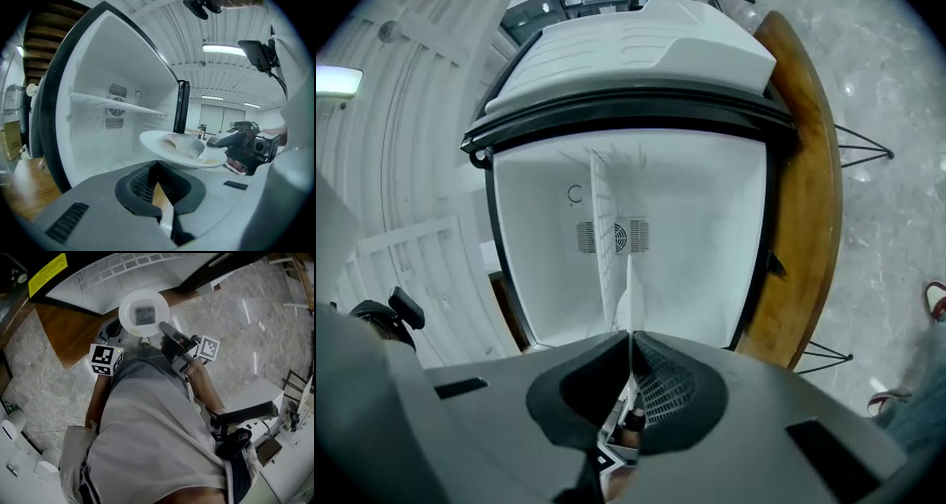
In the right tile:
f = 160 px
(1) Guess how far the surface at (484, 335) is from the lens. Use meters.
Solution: approx. 1.75 meters
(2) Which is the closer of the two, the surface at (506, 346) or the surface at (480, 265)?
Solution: the surface at (480, 265)
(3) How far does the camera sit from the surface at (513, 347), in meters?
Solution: approx. 2.15 meters
